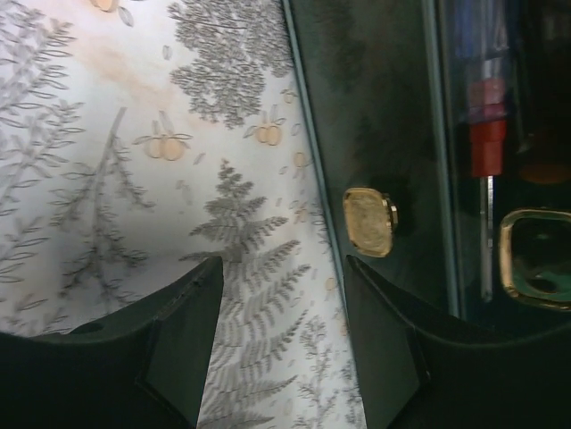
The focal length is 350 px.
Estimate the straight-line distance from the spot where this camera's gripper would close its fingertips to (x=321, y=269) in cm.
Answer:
8.7

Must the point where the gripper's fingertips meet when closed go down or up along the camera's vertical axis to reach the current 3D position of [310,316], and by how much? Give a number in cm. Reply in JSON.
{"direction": "down", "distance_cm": 4.5}

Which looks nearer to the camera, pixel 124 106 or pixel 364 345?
pixel 364 345

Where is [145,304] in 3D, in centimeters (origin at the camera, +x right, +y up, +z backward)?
(-3.7, -2.2, -9.1)

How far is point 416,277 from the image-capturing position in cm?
19.3

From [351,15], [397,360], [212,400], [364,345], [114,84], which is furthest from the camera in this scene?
[212,400]

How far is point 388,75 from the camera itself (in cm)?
15.8

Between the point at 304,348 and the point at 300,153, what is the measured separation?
125mm

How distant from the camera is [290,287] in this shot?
214 millimetres

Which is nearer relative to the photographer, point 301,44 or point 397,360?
point 397,360

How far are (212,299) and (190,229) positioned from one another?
49 millimetres

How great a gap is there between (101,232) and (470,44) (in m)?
0.160

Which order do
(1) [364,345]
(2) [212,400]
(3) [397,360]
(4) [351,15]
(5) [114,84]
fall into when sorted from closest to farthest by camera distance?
(3) [397,360]
(1) [364,345]
(5) [114,84]
(4) [351,15]
(2) [212,400]

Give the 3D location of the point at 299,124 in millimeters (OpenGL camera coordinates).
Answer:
(8, 55, -206)

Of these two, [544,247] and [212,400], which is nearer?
[544,247]

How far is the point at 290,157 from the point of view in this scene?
0.669 feet

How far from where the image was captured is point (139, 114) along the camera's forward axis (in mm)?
145

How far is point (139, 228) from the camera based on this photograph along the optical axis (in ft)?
0.491

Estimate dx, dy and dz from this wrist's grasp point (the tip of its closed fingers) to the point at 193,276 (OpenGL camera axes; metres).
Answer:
(-0.029, 0.000, 0.035)

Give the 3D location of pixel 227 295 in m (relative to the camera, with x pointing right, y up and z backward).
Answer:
(-0.030, -0.040, -0.184)

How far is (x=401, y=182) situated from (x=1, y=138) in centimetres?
16.4

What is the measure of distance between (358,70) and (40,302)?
6.58 inches

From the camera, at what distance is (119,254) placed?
0.476 feet

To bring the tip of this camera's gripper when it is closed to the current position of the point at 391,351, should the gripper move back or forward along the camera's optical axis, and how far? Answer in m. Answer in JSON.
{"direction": "back", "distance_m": 0.069}

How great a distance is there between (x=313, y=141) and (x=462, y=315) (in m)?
0.124

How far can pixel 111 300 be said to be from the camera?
0.145 metres

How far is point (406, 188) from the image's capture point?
174 millimetres
